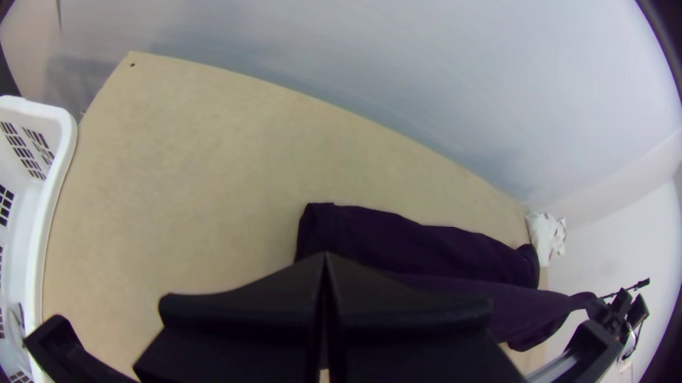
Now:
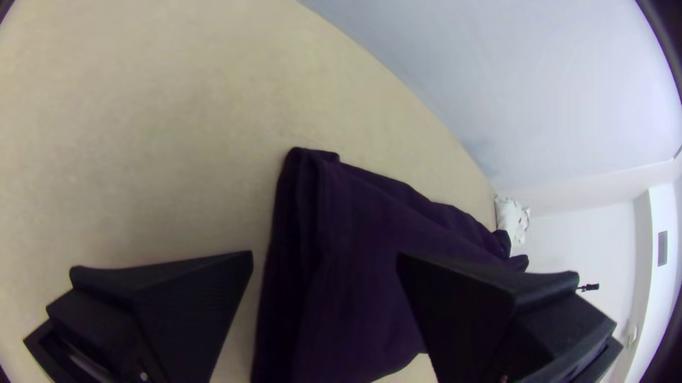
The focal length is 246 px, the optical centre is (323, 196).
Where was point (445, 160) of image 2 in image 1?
[451, 190]
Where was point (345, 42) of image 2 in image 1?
[346, 116]
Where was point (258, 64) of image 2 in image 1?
[284, 150]
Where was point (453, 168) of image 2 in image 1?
[462, 195]
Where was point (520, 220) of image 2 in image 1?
[556, 232]
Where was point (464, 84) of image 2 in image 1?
[468, 117]
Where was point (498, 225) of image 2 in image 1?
[531, 240]
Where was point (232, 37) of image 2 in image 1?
[265, 134]
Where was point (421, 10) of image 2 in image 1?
[409, 66]
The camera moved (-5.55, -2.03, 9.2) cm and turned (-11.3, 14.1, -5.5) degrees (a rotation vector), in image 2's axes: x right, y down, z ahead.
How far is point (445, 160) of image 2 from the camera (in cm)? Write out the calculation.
Same point in image 1: (451, 190)
Lens distortion: too large to triangulate
Depth ~ 33.2 cm
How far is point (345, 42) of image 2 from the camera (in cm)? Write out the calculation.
Same point in image 1: (346, 116)
Lens distortion: too large to triangulate
Depth ~ 21.0 cm
